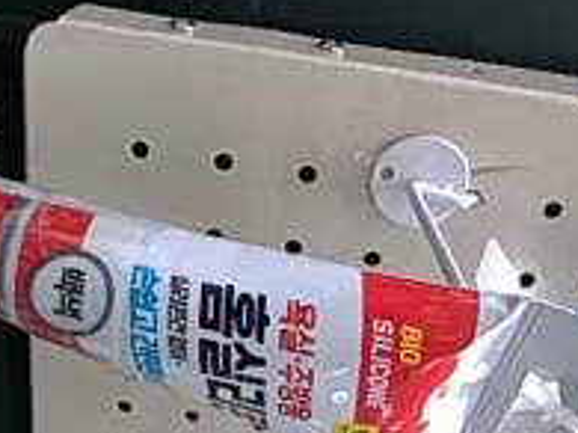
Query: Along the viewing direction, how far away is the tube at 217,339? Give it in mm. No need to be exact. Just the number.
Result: 109
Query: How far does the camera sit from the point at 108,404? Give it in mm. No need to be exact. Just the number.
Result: 267
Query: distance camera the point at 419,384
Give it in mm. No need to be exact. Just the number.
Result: 107
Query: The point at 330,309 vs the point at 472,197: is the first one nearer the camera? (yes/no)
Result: yes
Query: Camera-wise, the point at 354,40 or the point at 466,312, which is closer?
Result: point at 466,312
